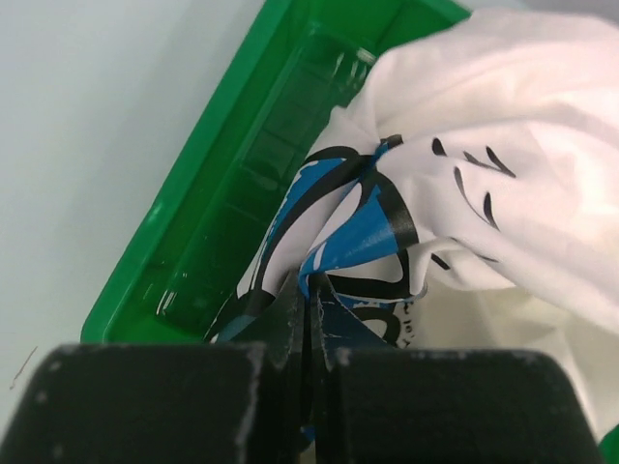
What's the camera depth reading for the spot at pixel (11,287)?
8.1 inches
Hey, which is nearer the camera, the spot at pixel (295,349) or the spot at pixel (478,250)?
the spot at pixel (295,349)
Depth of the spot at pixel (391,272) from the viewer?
5.0 inches
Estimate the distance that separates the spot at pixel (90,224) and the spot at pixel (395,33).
8.4 inches
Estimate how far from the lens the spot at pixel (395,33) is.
9.1 inches
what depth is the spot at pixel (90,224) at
8.5 inches
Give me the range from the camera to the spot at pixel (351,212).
4.7 inches
